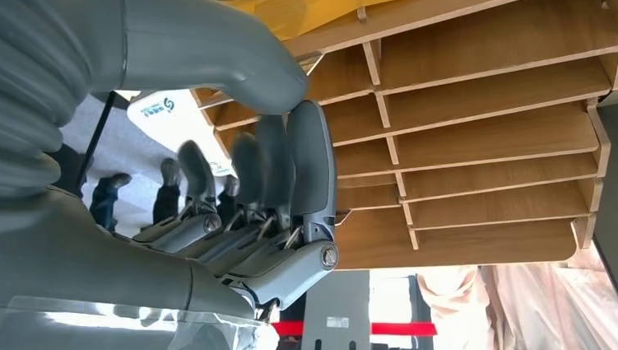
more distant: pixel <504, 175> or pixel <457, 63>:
pixel <504, 175>
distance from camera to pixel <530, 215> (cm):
21.8
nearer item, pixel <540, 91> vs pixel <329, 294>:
pixel <540, 91>
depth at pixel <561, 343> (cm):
62.3
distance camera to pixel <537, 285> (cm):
66.3
